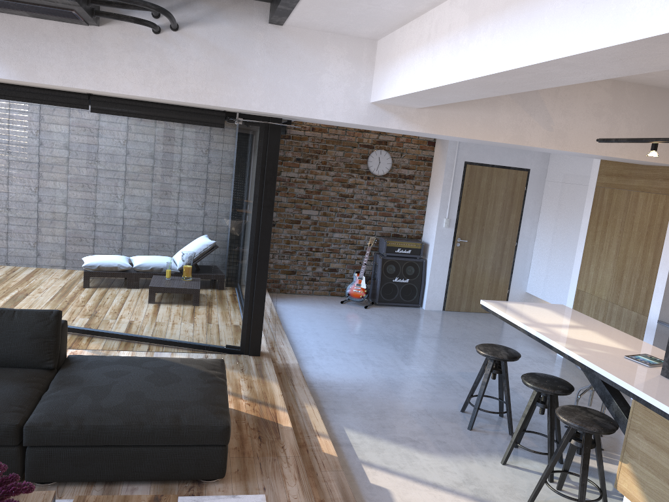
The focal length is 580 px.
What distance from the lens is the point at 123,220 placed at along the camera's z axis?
501 cm

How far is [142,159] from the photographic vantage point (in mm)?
4907

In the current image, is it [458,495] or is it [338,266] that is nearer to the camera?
[458,495]

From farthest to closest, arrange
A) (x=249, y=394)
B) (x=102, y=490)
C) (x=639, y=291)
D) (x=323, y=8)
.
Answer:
(x=639, y=291), (x=249, y=394), (x=323, y=8), (x=102, y=490)

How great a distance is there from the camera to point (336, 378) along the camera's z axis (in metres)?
5.34

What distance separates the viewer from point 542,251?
8213 millimetres

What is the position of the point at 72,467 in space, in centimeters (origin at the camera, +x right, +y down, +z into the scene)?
(-132, 104, 292)

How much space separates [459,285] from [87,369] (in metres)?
5.81

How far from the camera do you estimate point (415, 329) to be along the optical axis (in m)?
7.23

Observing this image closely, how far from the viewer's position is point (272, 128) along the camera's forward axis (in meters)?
4.74

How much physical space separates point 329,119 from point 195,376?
2090 millimetres

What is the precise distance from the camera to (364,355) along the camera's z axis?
19.8ft

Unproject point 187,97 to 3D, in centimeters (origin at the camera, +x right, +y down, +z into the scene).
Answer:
(-103, -115, 408)

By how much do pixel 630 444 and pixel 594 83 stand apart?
2908mm

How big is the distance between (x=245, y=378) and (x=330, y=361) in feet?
4.37

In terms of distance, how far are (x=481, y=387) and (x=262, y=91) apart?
2825 mm

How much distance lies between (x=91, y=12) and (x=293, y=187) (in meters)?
4.51

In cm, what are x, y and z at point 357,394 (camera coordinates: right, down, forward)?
(20, 117, 502)

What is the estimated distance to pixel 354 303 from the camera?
26.7 ft

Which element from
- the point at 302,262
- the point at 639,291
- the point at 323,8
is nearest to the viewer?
the point at 323,8

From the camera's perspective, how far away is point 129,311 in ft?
16.9

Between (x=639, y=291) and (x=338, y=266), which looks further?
(x=338, y=266)

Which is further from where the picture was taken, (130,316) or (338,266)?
(338,266)
